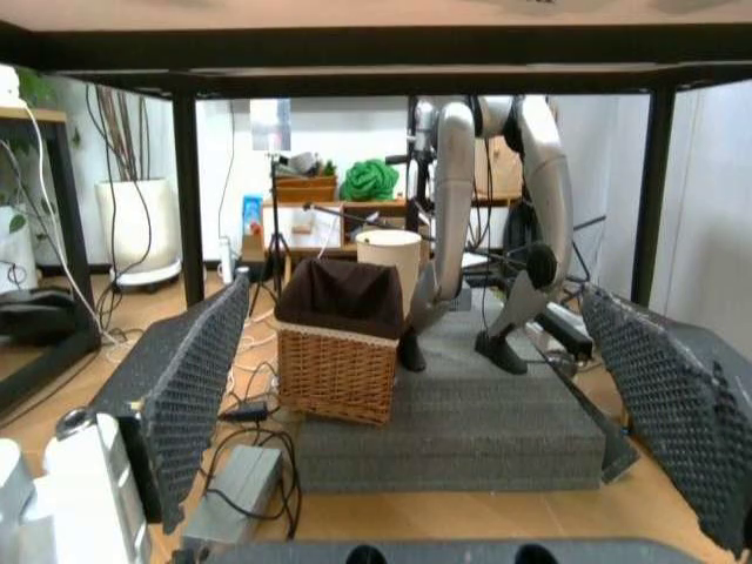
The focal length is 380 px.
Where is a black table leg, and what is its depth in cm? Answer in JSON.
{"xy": [183, 105], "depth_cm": 83.3}
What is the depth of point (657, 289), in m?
1.256
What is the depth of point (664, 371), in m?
0.089
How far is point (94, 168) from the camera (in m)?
2.526
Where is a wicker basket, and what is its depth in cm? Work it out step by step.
Position in the image: (335, 373)
Opposite edges: (278, 365), (393, 382)
Apparent span = √((393 − 278)² + (382 − 365)²) = 116 px
True span ≈ 29.2 cm
Depth = focal length × true span ÷ apparent span = 380 × 29.2 ÷ 116 = 95.7 cm
